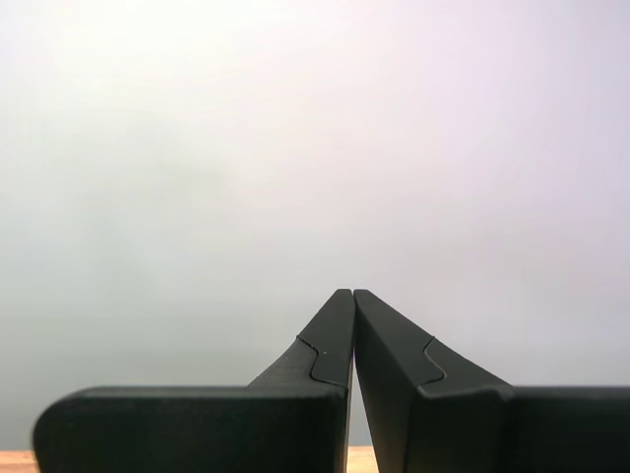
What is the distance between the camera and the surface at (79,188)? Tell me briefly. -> 856 mm.
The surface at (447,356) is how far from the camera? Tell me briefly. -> Its depth is about 67 mm.
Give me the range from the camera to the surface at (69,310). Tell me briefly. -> Depth: 935 mm.
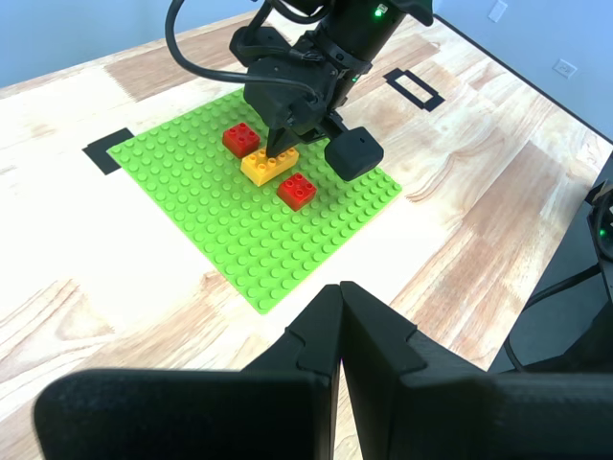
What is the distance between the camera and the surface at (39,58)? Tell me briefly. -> 915 mm.
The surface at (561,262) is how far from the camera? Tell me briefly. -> Its depth is about 601 mm.
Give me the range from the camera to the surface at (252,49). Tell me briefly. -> Depth: 339 mm.
